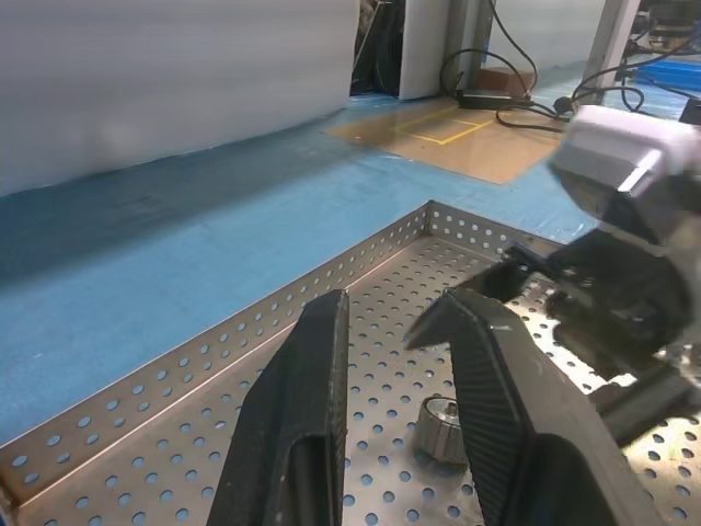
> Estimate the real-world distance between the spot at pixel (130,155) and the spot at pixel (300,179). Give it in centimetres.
22.4 centimetres.
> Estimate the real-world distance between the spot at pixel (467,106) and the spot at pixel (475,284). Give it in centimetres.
80.2 centimetres.
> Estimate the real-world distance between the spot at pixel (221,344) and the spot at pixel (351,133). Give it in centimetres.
54.4 centimetres.
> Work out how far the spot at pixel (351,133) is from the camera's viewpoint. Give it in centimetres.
73.9 centimetres.
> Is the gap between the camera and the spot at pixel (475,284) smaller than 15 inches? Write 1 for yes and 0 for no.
1
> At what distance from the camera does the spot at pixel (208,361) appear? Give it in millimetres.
276 millimetres.
